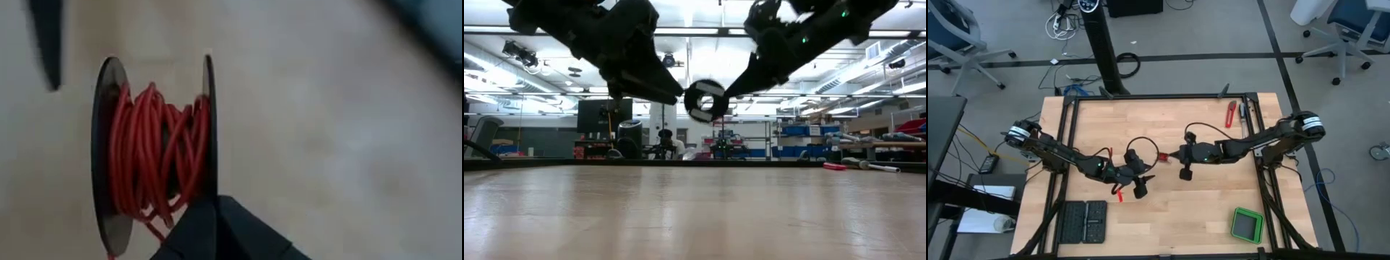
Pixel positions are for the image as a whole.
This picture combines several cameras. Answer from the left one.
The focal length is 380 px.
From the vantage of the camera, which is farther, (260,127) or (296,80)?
(296,80)

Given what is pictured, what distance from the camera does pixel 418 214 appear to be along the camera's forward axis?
0.307 metres

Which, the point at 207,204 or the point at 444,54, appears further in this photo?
the point at 444,54

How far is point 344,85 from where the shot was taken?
395 mm

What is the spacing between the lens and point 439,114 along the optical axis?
0.403 metres

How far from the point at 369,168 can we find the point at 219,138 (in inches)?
4.95

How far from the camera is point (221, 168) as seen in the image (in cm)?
28.4

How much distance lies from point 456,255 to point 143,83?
0.272 metres

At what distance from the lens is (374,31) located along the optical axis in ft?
1.595

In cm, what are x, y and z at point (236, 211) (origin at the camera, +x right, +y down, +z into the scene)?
(0.1, 2.0, 9.3)

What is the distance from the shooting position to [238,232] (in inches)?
3.16

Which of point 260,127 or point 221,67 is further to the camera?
point 221,67

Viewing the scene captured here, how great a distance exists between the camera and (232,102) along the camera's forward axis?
0.335 metres

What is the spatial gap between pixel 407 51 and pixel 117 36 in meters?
0.331

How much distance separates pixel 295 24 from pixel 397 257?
275mm

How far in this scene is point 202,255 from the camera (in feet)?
0.223

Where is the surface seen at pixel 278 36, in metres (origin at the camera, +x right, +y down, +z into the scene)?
(0.049, -0.100, 0.424)
